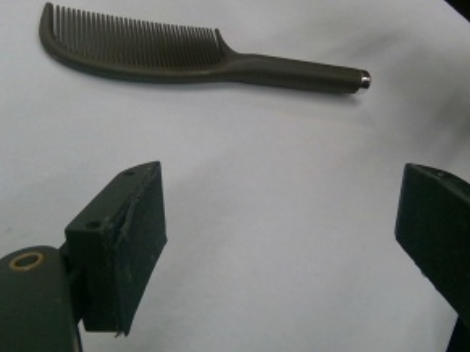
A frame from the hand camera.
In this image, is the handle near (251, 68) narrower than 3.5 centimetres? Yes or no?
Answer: yes
